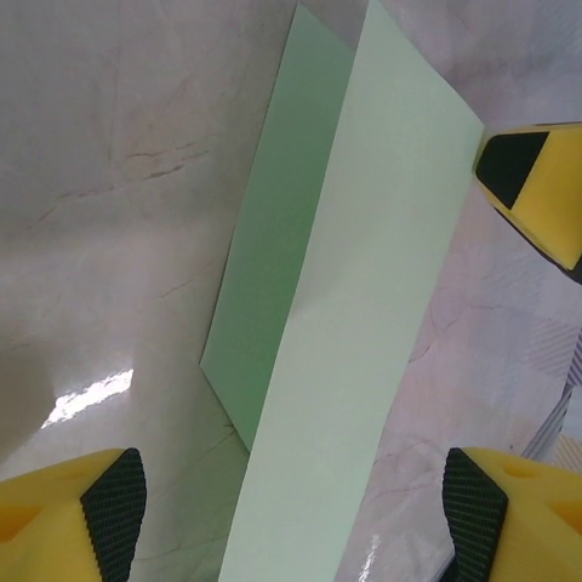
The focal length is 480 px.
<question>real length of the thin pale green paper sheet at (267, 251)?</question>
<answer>10.1 cm</answer>
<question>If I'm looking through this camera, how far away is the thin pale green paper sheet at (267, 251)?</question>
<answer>11.7 cm</answer>
